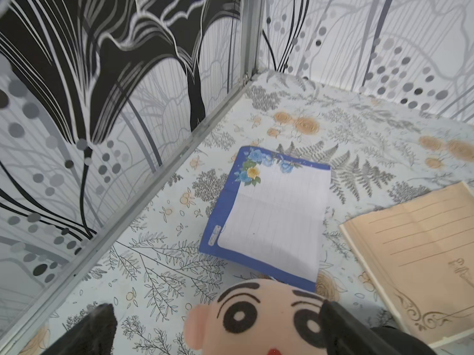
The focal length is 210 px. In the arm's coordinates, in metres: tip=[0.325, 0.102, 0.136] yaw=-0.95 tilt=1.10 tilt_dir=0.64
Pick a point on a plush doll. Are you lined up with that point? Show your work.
Plush doll: at (261, 342)
Spot straight below the gripper: (217, 327)
Gap right in the picture ≈ 0.027 m
Gap up in the picture ≈ -0.008 m
Picture right, in the arm's axes = (cos(yaw), sin(yaw)) = (cos(-0.95), sin(-0.95)) = (0.582, -0.813)
Picture up, in the arm's axes = (-sin(yaw), cos(yaw)) = (0.813, 0.582)
Move = gap right · picture right + gap up · picture up = 0.027 · (0.582, -0.813) + (-0.008) · (0.813, 0.582) = (0.009, -0.027) m
Goal = tip + move = (0.325, 0.102) + (0.009, -0.027) = (0.334, 0.075) m
Distance to move = √(0.009² + (-0.027)²) = 0.028 m
Lined up (within 0.02 m)? 0.028 ≥ 0.02, so no
